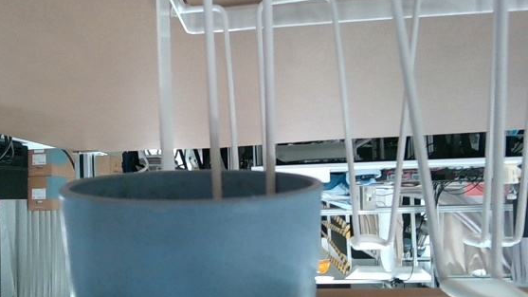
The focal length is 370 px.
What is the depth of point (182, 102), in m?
0.465
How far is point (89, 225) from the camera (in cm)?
8.1
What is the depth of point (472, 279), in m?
0.123
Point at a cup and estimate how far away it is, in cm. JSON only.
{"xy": [191, 284], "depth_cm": 7.8}
